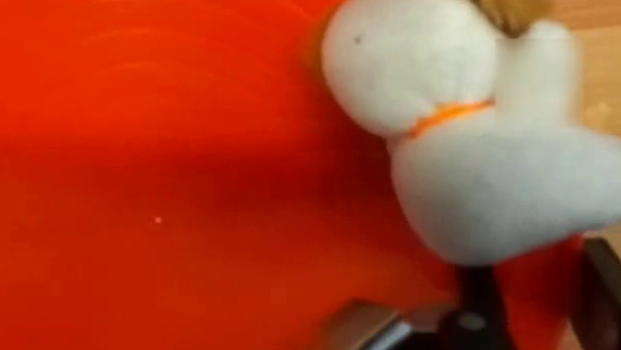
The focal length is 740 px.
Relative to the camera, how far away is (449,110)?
0.469 ft

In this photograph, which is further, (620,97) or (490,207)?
(620,97)

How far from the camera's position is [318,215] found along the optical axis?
0.579 ft

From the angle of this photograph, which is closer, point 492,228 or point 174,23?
point 492,228

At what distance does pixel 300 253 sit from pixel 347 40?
56 millimetres

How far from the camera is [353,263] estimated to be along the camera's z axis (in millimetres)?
179

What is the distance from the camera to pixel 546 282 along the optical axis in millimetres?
165

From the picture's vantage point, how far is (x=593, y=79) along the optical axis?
0.170 m

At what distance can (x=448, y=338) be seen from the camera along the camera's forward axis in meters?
0.115

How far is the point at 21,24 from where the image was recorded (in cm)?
16.8

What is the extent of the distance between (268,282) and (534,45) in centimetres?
8.4

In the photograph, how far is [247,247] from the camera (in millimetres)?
179

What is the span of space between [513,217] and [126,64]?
90 millimetres

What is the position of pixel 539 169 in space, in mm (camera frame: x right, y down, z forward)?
(43, -1, 137)

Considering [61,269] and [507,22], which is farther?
[61,269]

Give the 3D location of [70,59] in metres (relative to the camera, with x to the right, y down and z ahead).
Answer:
(-0.050, -0.024, 0.170)

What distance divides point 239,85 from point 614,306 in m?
0.093
